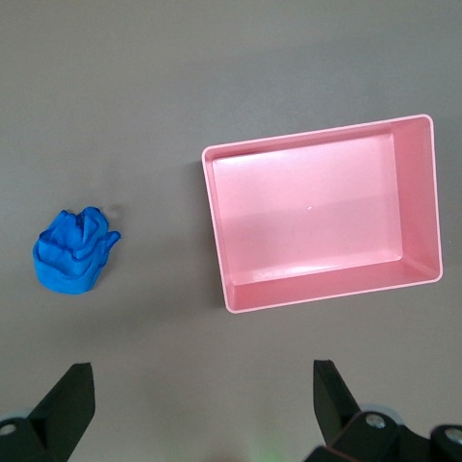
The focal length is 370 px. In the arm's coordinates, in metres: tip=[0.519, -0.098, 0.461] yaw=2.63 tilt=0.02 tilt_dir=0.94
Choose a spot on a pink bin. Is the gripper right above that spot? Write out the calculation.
Pink bin: pixel (323, 293)
Where the gripper would land: (219, 236)
Offset right in the image ~ 0.156 m
Offset up in the image ~ -0.088 m
Image right, in the arm's axes = (cos(yaw), sin(yaw)) = (cos(2.63), sin(2.63)) = (-0.872, 0.490)
Image up, in the arm's axes = (-sin(yaw), cos(yaw)) = (-0.490, -0.872)
Move = offset right * image right + offset up * image up = 0.156 * (-0.872, 0.490) + (-0.088) * (-0.490, -0.872) = (-0.093, 0.153) m
Goal = tip + move = (0.519, -0.098) + (-0.093, 0.153) = (0.426, 0.055) m
Length of the move = sqrt((-0.093)**2 + 0.153**2) = 0.179 m
Lined up (within 0.02 m)? 0.179 >= 0.02, so no
